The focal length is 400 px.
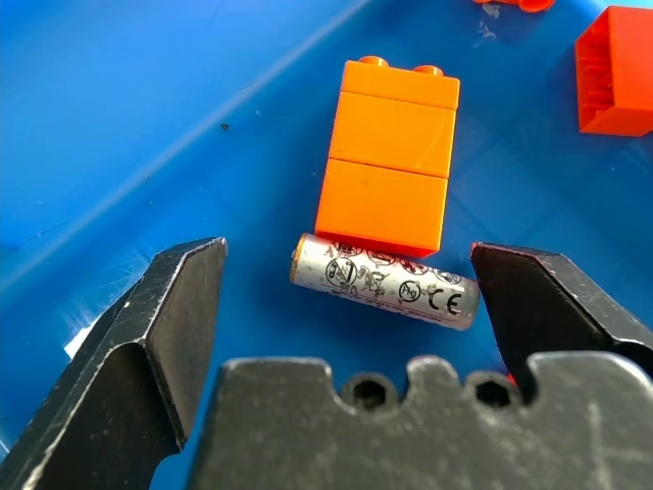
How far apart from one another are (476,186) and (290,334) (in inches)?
2.68

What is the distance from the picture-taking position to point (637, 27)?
0.360 ft

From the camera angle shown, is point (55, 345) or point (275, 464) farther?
point (55, 345)

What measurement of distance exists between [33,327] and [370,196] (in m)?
0.097

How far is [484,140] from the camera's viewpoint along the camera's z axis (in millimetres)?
120

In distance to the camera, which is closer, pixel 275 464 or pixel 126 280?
pixel 275 464

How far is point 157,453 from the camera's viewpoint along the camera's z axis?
0.065 meters

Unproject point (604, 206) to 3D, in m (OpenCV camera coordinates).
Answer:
(0.082, -0.011, 0.116)

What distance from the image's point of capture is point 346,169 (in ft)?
0.334

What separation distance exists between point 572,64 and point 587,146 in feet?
0.091

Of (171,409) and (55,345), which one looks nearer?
(171,409)

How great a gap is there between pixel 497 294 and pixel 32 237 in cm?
12.5

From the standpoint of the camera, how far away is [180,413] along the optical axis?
0.067m

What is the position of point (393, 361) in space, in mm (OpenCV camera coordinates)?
(19, 32, 108)

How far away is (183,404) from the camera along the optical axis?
0.068m

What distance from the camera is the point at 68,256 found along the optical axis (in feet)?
0.368

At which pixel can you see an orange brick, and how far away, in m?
(389,158), 0.102 m

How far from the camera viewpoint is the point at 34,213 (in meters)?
0.114
